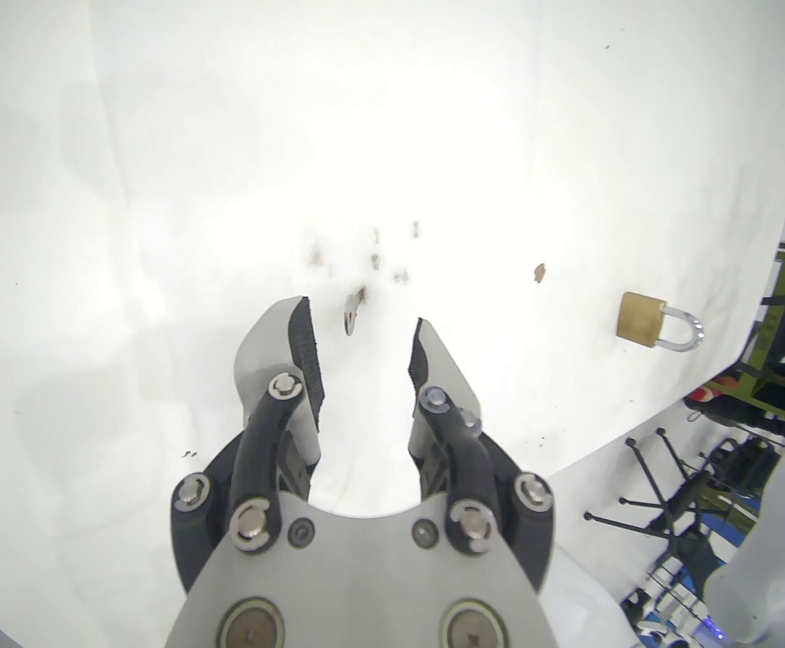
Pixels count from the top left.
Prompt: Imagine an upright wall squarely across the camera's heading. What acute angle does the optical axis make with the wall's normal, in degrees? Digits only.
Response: 57

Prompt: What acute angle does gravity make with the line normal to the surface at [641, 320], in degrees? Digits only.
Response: 83

